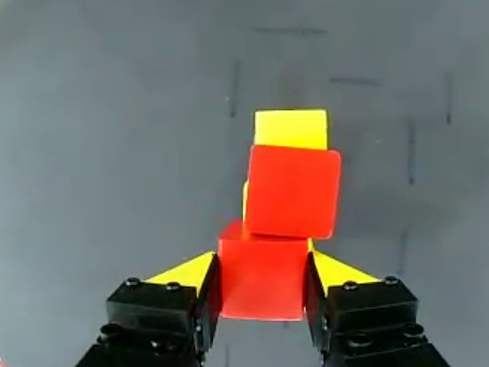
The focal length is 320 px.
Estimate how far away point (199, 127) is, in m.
0.23
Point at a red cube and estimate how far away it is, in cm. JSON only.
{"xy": [291, 181], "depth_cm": 10.0}
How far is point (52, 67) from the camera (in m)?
0.24
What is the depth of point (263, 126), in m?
0.13
